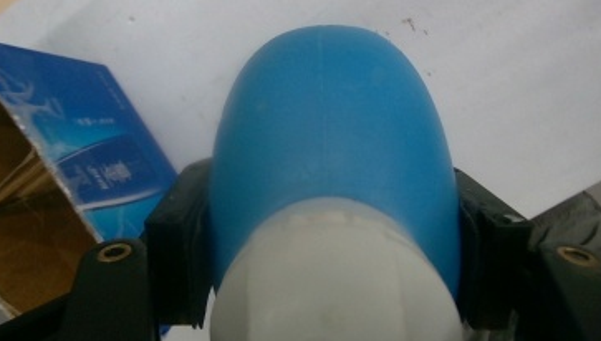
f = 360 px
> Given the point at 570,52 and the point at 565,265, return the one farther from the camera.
The point at 570,52.
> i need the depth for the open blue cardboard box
About 23 centimeters.
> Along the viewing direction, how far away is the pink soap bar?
Not in frame.
